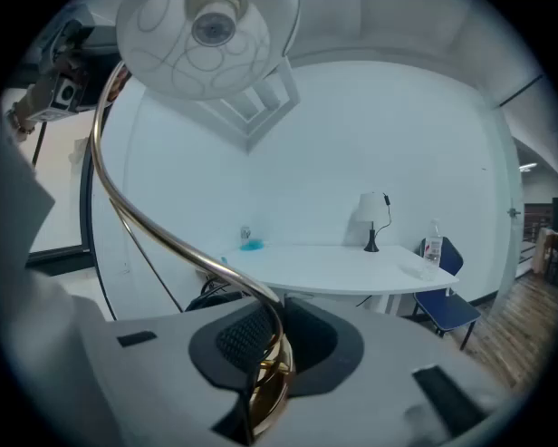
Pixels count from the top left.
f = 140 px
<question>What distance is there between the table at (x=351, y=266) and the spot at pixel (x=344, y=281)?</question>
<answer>About 6.2 in.</answer>
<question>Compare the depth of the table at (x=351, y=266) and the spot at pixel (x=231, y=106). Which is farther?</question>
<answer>the spot at pixel (x=231, y=106)</answer>
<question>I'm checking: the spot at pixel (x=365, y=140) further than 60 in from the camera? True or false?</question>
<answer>False.</answer>
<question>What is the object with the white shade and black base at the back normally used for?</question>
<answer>giving light</answer>
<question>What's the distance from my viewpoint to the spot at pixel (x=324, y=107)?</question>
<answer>It's roughly 35.3 in from the lens.</answer>
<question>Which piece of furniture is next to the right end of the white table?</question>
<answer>A dark blue chair is next to the right end of the white table.</answer>
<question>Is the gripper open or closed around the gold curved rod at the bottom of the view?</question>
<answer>closed around it</answer>
